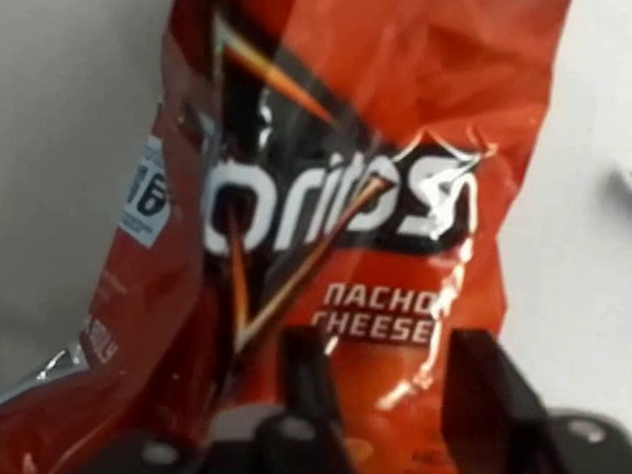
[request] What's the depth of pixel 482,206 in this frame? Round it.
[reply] 19 cm.
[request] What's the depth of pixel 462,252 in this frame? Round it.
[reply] 19 cm.
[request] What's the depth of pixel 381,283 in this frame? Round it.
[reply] 18 cm.
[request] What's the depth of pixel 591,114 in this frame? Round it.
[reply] 25 cm.
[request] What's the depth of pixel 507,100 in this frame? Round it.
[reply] 19 cm.
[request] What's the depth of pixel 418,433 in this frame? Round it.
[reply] 19 cm.
